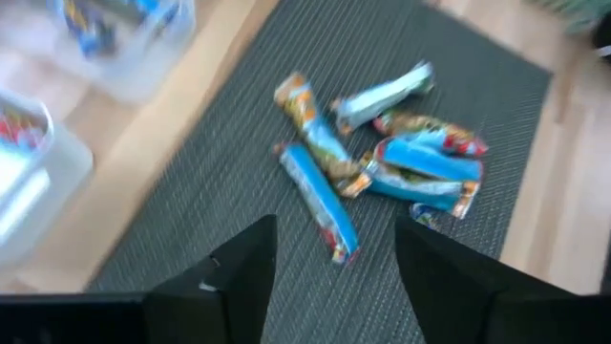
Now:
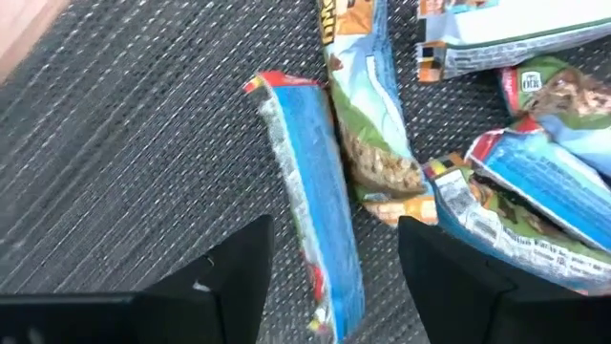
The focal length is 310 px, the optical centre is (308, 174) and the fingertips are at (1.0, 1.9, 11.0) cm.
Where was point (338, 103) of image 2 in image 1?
[313, 147]
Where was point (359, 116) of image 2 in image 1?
[323, 149]
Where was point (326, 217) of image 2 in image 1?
[324, 196]
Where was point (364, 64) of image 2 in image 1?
[318, 130]
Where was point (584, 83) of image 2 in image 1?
[406, 114]
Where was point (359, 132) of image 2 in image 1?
[325, 155]
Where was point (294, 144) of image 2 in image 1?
[300, 167]
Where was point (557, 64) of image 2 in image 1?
[393, 111]
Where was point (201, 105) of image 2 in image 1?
[251, 166]
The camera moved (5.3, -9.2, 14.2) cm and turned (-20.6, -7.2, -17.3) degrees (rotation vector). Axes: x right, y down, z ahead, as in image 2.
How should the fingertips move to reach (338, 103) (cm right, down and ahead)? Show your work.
Same point in image 1: (313, 147)
Lens distortion: small
With the camera's turn undone = (313, 147) rotated by (20.6, 7.2, 17.3) degrees = (382, 36)
Disparity in y = 36 − 103 = -67 px
Pixels from centre = 36 − 174 = -138 px
Depth = (focal length × move down − pixels from centre × move ahead) ÷ disparity = (310 × (-9.2) − (-138) × 14.2) ÷ (-67) = (-2852 − (-1959.6)) ÷ (-67) = -892.4 ÷ (-67) = 13.3 cm
Right of the camera = (x − centre x) × depth ÷ focal length = (338 − 308) × 13.3 ÷ 310 = 1.3 cm
Down from the camera = (y − centre y) × depth ÷ focal length = (103 − 174) × 13.3 ÷ 310 = -3.0 cm
From the fingertips = (right, down, depth) − fingertips = (1.3, -3.0, 13.3) − (1.0, 1.9, 11.0) = (0.3, -4.9, 2.3) cm
If I closed now, would that point be between the fingertips? no
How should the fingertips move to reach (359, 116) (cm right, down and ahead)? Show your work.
Same point in image 1: (323, 149)
Lens distortion: small
With the camera's turn undone = (323, 149) rotated by (20.6, 7.2, 17.3) degrees = (392, 41)
Disparity in y = 41 − 116 = -75 px
Pixels from centre = 41 − 174 = -133 px
Depth = (focal length × move down − pixels from centre × move ahead) ÷ disparity = (310 × (-9.2) − (-133) × 14.2) ÷ (-75) = (-2852 − (-1888.6)) ÷ (-75) = -963.4 ÷ (-75) = 12.8 cm
Right of the camera = (x − centre x) × depth ÷ focal length = (359 − 308) × 12.8 ÷ 310 = 2.1 cm
Down from the camera = (y − centre y) × depth ÷ focal length = (116 − 174) × 12.8 ÷ 310 = -2.4 cm
From the fingertips = (right, down, depth) − fingertips = (2.1, -2.4, 12.8) − (1.0, 1.9, 11.0) = (1.1, -4.3, 1.8) cm
If I closed now, would that point be between the fingertips? no
